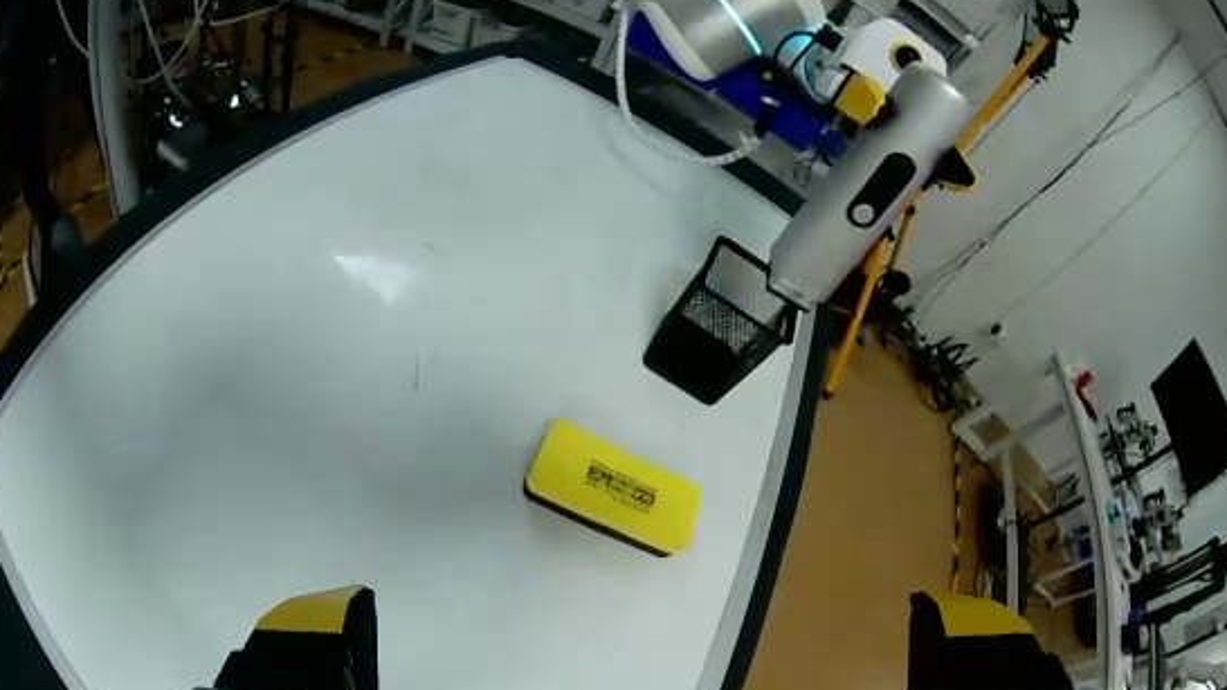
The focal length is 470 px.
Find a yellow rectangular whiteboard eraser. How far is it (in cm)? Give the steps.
Pixel: (583, 477)
Edge pixels: (538, 455), (694, 531)
Span in pixels = √((694 - 538)² + (531 - 455)²) = 174 px
Physical span ≈ 10.7 cm
Distance from the camera = focal length × physical span / span in pixels = 470 × 10.7 / 174 = 28.9 cm
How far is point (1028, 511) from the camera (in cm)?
224.2
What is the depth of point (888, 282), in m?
1.97
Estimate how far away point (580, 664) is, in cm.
24.3
